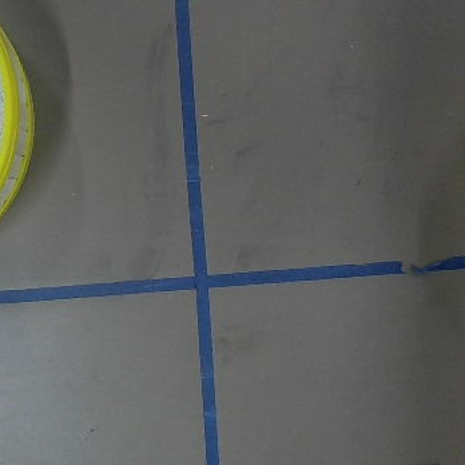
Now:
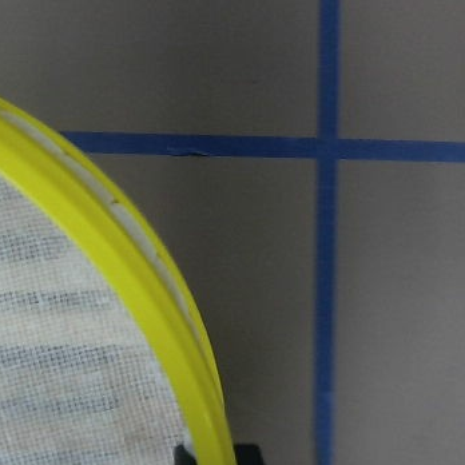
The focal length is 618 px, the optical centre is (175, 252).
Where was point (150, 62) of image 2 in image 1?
out of view
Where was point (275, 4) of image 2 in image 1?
out of view
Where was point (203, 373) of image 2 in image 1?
moved
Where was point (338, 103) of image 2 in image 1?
out of view
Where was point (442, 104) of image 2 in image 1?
out of view
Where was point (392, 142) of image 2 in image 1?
out of view
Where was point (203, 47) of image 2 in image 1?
out of view
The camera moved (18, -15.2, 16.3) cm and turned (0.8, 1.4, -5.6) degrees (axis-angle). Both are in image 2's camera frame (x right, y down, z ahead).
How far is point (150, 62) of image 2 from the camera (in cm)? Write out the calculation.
Match in image 1: out of view, so can't triangulate
Depth by eye ≈ 29.7 cm
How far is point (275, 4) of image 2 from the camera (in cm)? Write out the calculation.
Match in image 1: out of view, so can't triangulate
Depth by eye ≈ 29.6 cm
